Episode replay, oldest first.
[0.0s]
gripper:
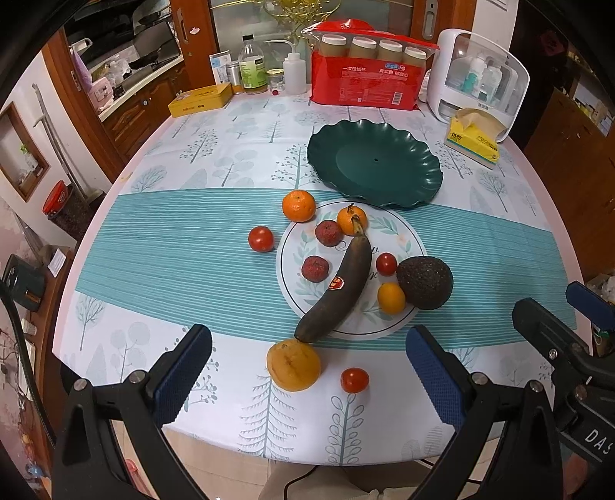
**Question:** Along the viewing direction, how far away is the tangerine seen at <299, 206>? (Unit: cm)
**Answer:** 29.7cm.

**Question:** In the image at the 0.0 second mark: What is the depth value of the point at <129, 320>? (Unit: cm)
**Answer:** 25.8cm.

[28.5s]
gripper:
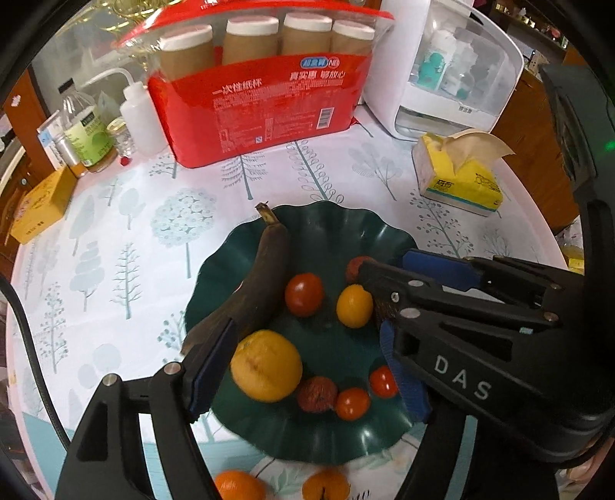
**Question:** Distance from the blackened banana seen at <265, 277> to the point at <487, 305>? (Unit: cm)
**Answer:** 15.6cm.

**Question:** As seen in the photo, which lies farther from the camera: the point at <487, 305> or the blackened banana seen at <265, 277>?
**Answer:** The blackened banana seen at <265, 277>.

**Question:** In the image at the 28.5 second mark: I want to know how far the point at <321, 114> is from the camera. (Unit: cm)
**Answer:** 28.2cm.

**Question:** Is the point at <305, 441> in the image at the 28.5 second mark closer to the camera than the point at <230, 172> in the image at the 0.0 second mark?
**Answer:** Yes.

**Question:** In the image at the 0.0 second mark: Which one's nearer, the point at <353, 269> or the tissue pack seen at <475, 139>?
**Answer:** The point at <353, 269>.

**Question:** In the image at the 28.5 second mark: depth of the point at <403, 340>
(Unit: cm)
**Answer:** 6.7cm.

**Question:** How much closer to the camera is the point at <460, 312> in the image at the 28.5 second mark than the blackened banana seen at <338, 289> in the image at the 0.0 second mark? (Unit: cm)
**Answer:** 17.2cm.

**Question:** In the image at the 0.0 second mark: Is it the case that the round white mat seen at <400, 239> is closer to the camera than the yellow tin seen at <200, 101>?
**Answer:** Yes.

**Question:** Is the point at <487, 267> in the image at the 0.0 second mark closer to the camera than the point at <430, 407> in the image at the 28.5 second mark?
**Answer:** No.

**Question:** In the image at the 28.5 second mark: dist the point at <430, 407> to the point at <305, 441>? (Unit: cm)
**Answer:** 13.3cm.

